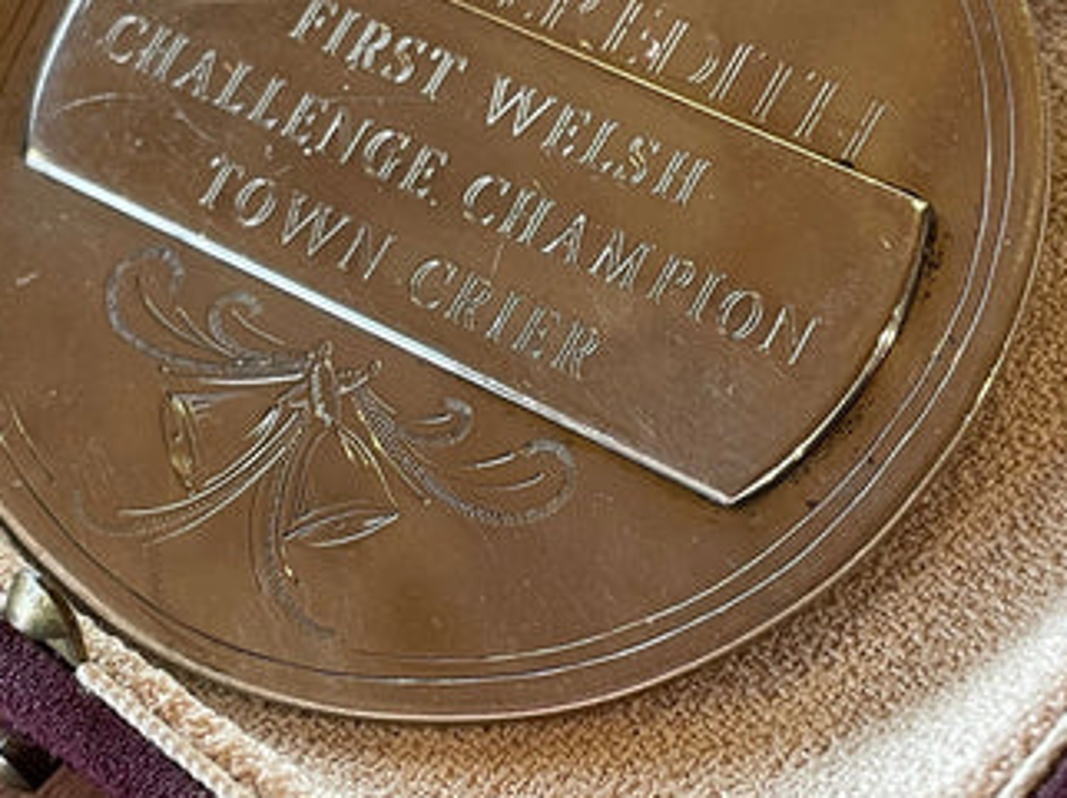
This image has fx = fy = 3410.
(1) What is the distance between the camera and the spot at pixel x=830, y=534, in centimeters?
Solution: Looks like 13.7 cm.
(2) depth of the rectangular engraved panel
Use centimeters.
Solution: The rectangular engraved panel sits about 14.4 cm away.
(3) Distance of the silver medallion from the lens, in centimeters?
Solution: Approximately 14.4 cm.
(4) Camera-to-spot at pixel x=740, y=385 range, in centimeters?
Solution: Looks like 13.9 cm.
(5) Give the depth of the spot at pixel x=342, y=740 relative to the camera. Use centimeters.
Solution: I'd estimate 13.7 cm.
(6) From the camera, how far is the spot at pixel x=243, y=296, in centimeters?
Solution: I'd estimate 14.3 cm.
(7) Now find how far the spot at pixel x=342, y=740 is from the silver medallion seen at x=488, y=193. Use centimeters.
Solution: It comes to 2.4 cm.
